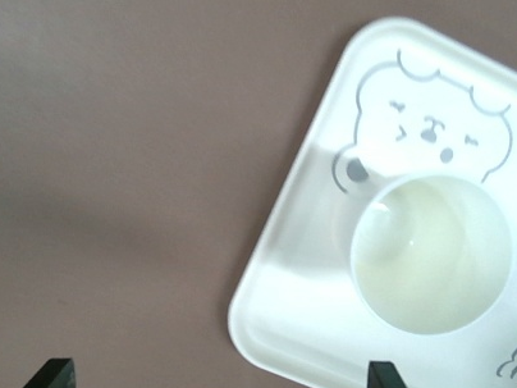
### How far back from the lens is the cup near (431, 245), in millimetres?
It's about 306 mm away.

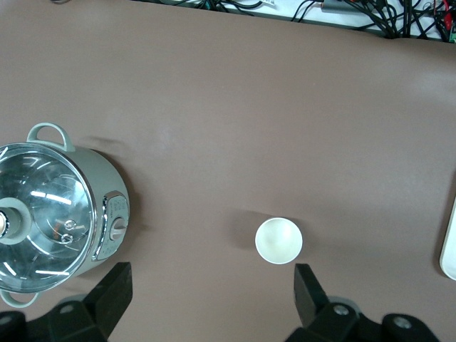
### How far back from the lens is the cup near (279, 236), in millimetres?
It's about 476 mm away.

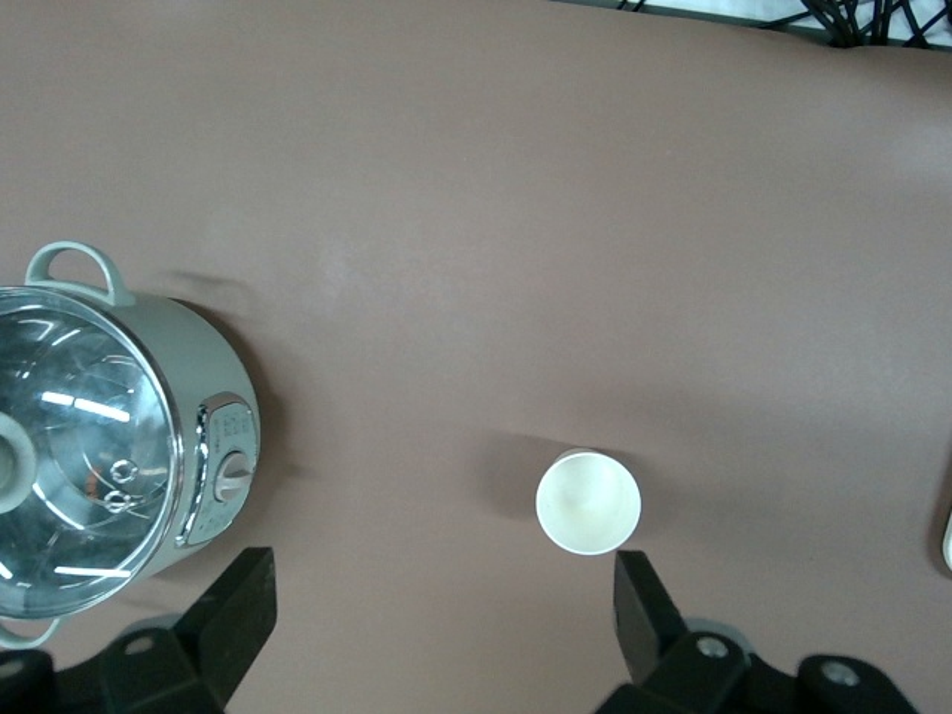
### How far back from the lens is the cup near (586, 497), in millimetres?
It's about 450 mm away.

